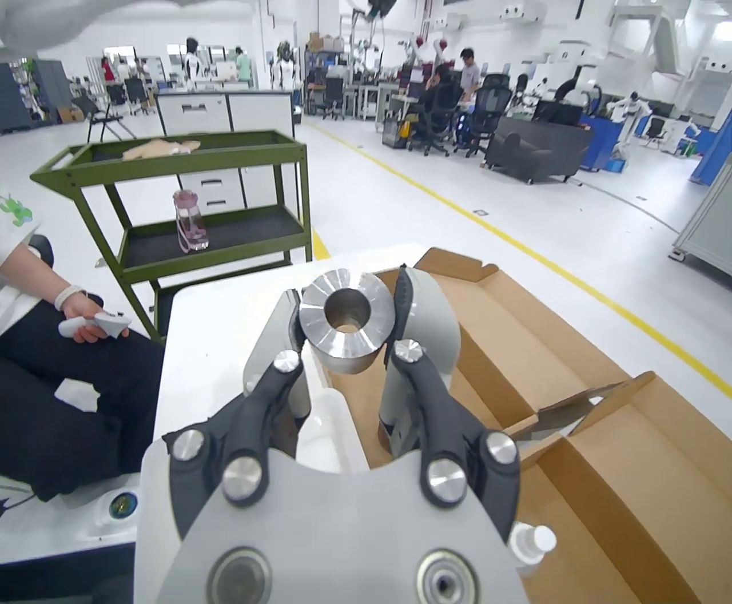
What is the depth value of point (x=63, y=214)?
Depth: 204.2 centimeters.
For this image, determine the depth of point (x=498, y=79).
Estimated at 334.3 centimeters.
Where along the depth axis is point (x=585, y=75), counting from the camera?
233.3 centimeters.
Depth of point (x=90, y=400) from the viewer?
That's 66.7 centimeters.
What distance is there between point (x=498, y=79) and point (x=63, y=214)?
It's about 488.0 centimeters.
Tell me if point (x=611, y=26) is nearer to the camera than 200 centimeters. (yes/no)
No.
